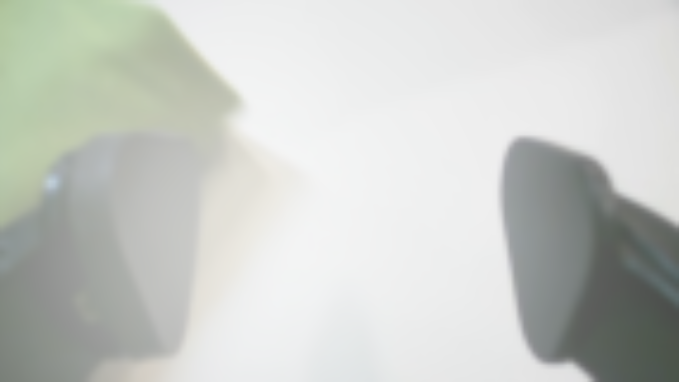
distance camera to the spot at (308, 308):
7.0 inches
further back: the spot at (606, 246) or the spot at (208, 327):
the spot at (208, 327)
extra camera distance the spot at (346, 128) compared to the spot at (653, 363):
5.7 inches
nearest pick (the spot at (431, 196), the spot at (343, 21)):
the spot at (431, 196)
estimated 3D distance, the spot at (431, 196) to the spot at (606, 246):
5.0 inches
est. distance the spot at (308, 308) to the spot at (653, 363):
4.9 inches
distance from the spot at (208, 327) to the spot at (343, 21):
5.6 inches
